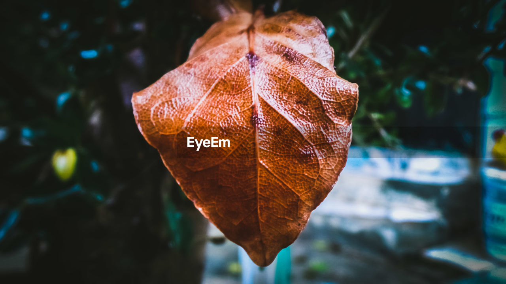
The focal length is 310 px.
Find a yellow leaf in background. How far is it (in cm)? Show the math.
Location: (64, 163)
Opposite edges: (62, 180), (67, 149)
Apparent span = sqrt((67 - 62)^2 + (180 - 149)^2) = 31 px
Real span ≈ 3.5 cm
Depth = focal length * real span / apparent span = 310 * 3.5 / 31 = 35.0 cm
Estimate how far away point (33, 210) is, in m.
0.46
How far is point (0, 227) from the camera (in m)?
0.45
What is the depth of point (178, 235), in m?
0.40
